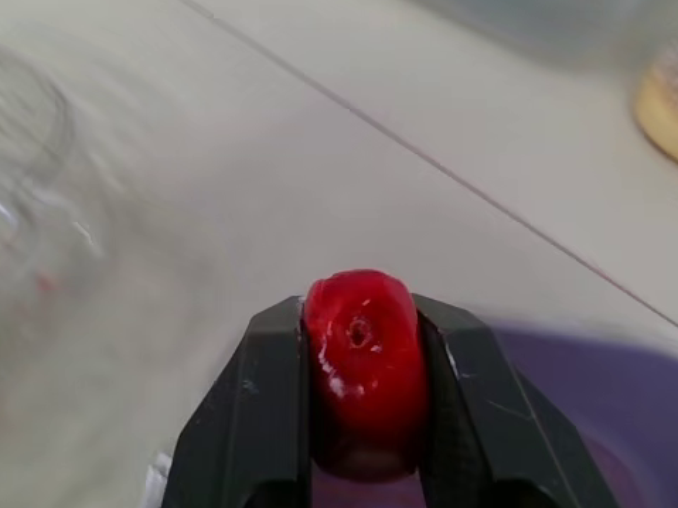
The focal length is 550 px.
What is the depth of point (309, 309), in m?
0.080
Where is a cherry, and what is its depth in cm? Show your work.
Position in the image: (364, 361)
Edge pixels: (360, 271), (375, 481)
Size in the image = sqrt((375 - 360)**2 + (481 - 271)**2) = 211 px
Physical size ~ 2.9 cm
Depth = focal length * physical size / size in the image = 550 * 2.9 / 211 = 7.6 cm
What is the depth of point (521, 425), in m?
0.061
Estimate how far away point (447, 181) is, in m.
0.270
